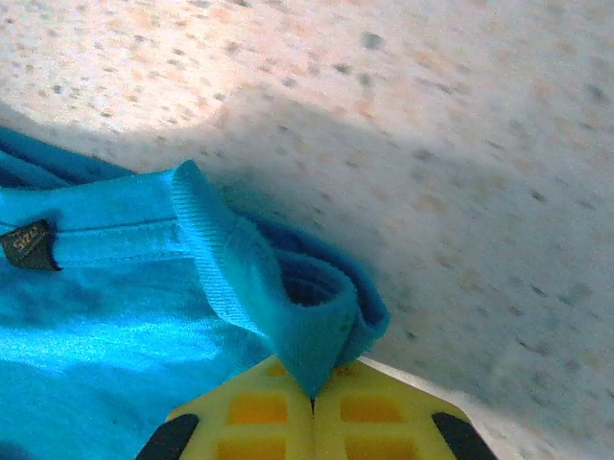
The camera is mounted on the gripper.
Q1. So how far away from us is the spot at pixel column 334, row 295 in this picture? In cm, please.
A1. 8.5 cm

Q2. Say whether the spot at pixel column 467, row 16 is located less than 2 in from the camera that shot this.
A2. no

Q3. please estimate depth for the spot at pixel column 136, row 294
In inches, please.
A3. 4.4 in

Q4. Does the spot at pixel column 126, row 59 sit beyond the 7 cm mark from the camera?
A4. yes

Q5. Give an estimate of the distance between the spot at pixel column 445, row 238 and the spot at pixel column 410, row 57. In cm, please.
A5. 4.2 cm

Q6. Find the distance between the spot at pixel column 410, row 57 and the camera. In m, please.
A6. 0.085 m

